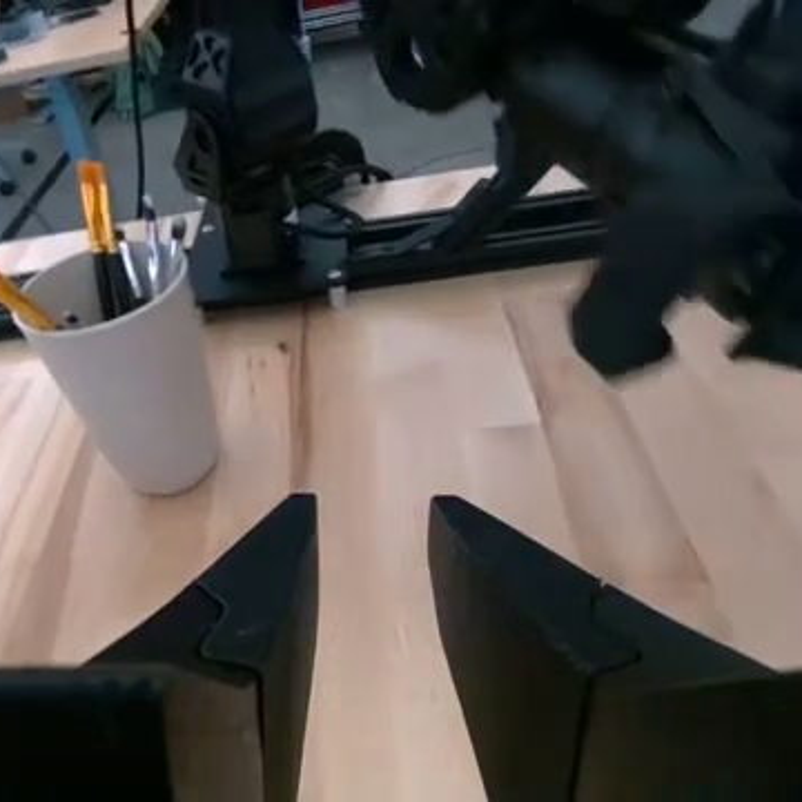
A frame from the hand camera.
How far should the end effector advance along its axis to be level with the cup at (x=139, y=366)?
Along the gripper's pointing direction, the cup at (x=139, y=366) lies ahead of the fingertips by 22.8cm.
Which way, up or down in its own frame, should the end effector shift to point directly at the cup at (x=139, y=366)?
For pointing at the cup at (x=139, y=366), the required vertical shift in the end effector's frame is down.
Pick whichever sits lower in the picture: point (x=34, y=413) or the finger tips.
In the picture, the finger tips appear lower than point (x=34, y=413).
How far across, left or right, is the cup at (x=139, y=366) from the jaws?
Measured sideways from the fingers, the position of the cup at (x=139, y=366) is 9.2cm left.
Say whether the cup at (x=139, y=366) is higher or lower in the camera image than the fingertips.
The cup at (x=139, y=366) is higher in the camera image.
